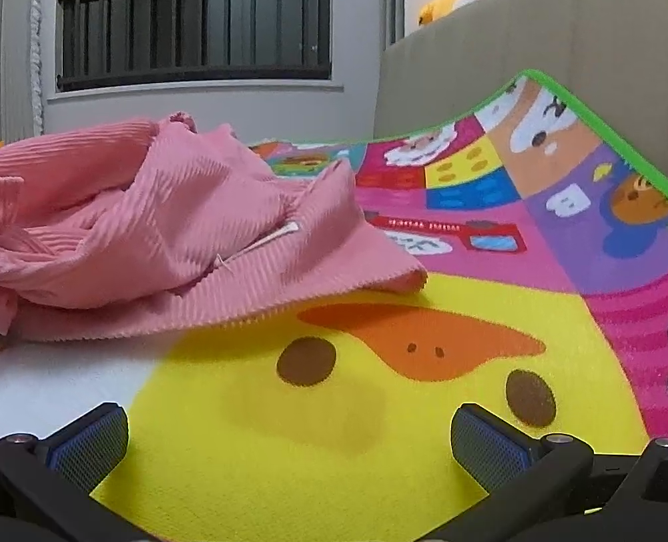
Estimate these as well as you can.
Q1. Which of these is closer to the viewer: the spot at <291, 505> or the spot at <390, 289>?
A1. It looks like the spot at <291, 505> is nearer.

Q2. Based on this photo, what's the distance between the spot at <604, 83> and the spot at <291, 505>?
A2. Somewhere around 479 millimeters.

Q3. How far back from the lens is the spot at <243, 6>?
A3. About 2182 millimeters.

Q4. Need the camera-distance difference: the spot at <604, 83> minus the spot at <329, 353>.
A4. Looks like 227 millimeters.

